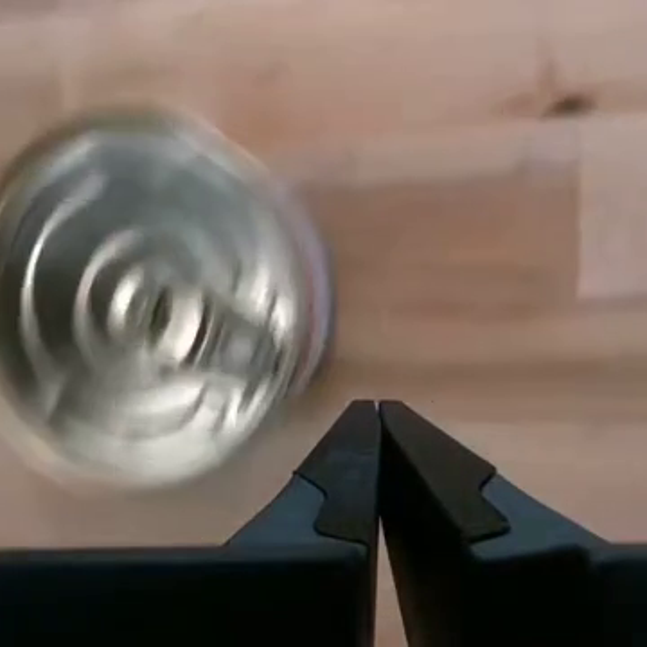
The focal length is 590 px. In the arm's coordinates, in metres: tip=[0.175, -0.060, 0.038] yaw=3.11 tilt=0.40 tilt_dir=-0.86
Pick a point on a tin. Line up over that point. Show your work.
Tin: pixel (151, 306)
Where the gripper would land: (418, 382)
Offset right in the image ≈ -0.056 m
Offset up in the image ≈ 0.021 m
Image right, in the arm's axes = (cos(yaw), sin(yaw)) = (cos(3.11), sin(3.11)) = (-1.000, 0.032)
Image up, in the arm's axes = (-sin(yaw), cos(yaw)) = (-0.032, -1.000)
Move = offset right · image right + offset up · image up = -0.056 · (-1.000, 0.032) + 0.021 · (-0.032, -1.000) = (0.055, -0.023) m
Target = tip + move = (0.175, -0.060) + (0.055, -0.023) = (0.230, -0.083) m
Distance to move = √(0.055² + (-0.023)²) = 0.060 m
Lined up already (within 0.02 m)? 0.060 ≥ 0.02, so no
